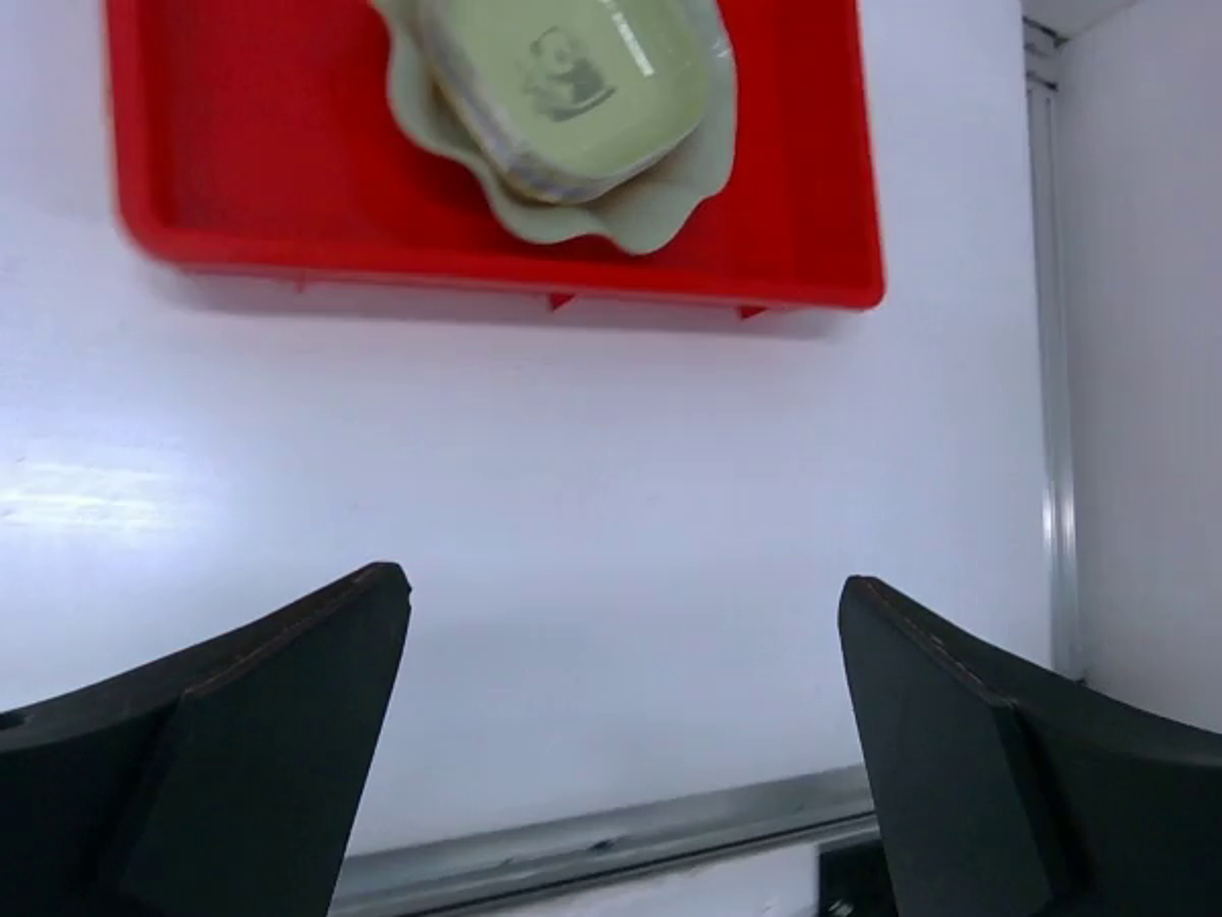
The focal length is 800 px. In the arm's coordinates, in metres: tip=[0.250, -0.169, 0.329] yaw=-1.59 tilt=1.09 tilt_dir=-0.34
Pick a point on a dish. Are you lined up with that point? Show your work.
Dish: at (648, 208)
Spot straight below the gripper: (327, 586)
Offset right in the image ≈ 0.158 m
Offset up in the image ≈ 0.226 m
Image right, in the arm's axes = (cos(yaw), sin(yaw)) = (cos(-1.59), sin(-1.59)) = (-0.019, -1.000)
Image up, in the arm's axes = (-sin(yaw), cos(yaw)) = (1.000, -0.019)
Move = offset right × image right + offset up × image up = 0.158 × (-0.019, -1.000) + 0.226 × (1.000, -0.019) = (0.223, -0.162) m
Goal = tip + move = (0.250, -0.169) + (0.223, -0.162) = (0.473, -0.331) m
Distance to move = √(0.223² + (-0.162)²) = 0.276 m
Lined up (within 0.02 m)? 0.276 ≥ 0.02, so no
